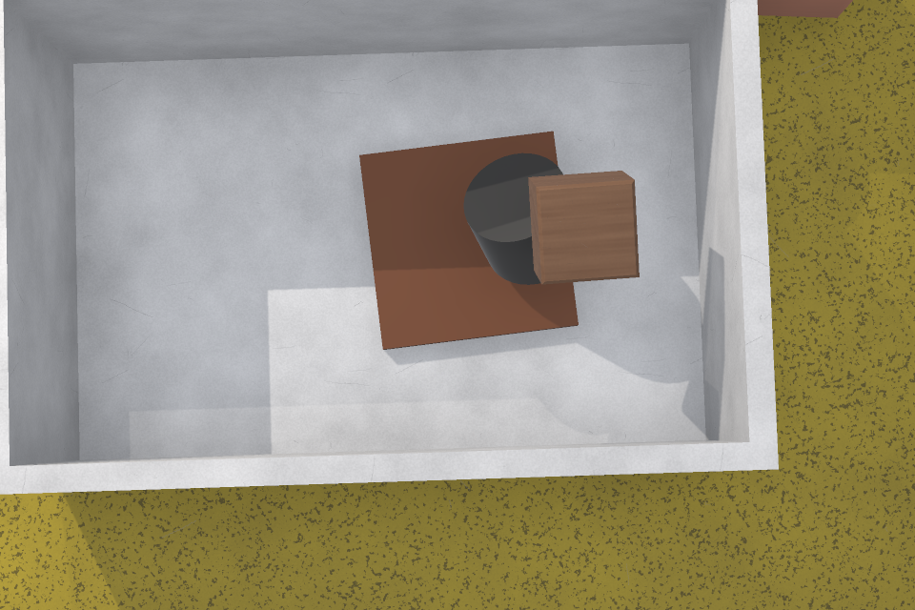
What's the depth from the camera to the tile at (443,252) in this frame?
75.8 cm.
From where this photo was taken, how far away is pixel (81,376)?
76.2 cm.
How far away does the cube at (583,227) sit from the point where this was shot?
66.6 cm.
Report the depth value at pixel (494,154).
76.1 cm.
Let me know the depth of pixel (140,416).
76.1 cm.
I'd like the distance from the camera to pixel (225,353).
76.2 cm.
